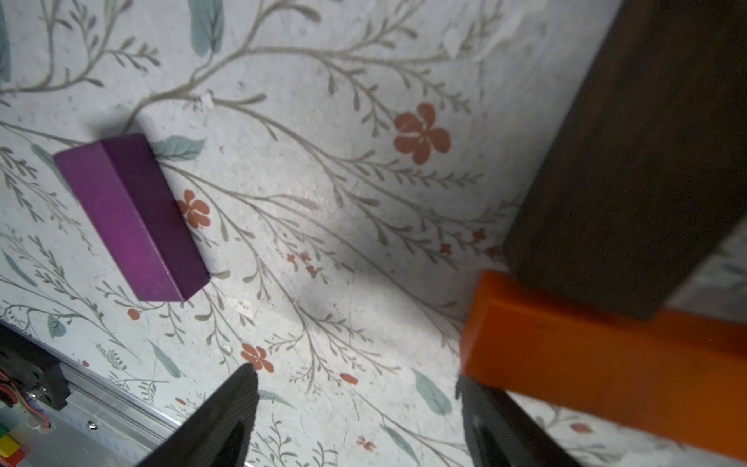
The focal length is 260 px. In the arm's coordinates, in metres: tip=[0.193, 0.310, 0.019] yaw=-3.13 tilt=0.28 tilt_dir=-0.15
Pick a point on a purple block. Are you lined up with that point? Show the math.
Purple block: at (110, 171)
Going straight down, the gripper lands at: (372, 349)
Gap right in the picture ≈ -0.085 m
Gap up in the picture ≈ 0.065 m
Picture right, in the arm's axes = (cos(yaw), sin(yaw)) = (cos(-3.13), sin(-3.13)) = (-1.000, -0.012)
Picture up, in the arm's axes = (-sin(yaw), cos(yaw)) = (0.012, -1.000)
Move = gap right × picture right + gap up × picture up = -0.085 × (-1.000, -0.012) + 0.065 × (0.012, -1.000) = (0.086, -0.064) m
Target = tip + move = (0.193, 0.310) + (0.086, -0.064) = (0.279, 0.246) m
Distance to move = √(0.086² + (-0.064)²) = 0.107 m
Lined up (within 0.02 m)? 0.107 ≥ 0.02, so no
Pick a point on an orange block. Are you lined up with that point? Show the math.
Orange block: at (657, 375)
Going straight down, the gripper lands at: (372, 349)
Gap right in the picture ≈ 0.074 m
Gap up in the picture ≈ 0.029 m (as if seen from straight overhead; perspective puts the point's pixel below the landing spot)
Picture right, in the arm's axes = (cos(yaw), sin(yaw)) = (cos(-3.13), sin(-3.13)) = (-1.000, -0.012)
Picture up, in the arm's axes = (-sin(yaw), cos(yaw)) = (0.012, -1.000)
Move = gap right × picture right + gap up × picture up = 0.074 × (-1.000, -0.012) + 0.029 × (0.012, -1.000) = (-0.074, -0.030) m
Target = tip + move = (0.193, 0.310) + (-0.074, -0.030) = (0.119, 0.280) m
Distance to move = √((-0.074)² + (-0.030)²) = 0.080 m
Lined up (within 0.02 m)? 0.080 ≥ 0.02, so no
